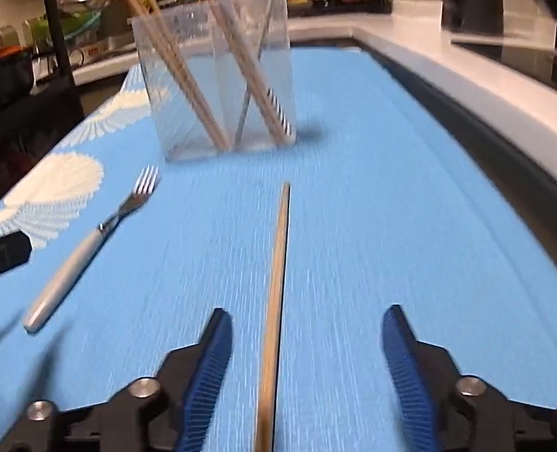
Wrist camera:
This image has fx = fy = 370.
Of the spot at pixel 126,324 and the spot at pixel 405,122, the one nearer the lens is the spot at pixel 126,324.
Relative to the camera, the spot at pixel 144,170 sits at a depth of 0.364m.
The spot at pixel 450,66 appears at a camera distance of 0.395m.
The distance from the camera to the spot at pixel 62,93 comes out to 0.887m.
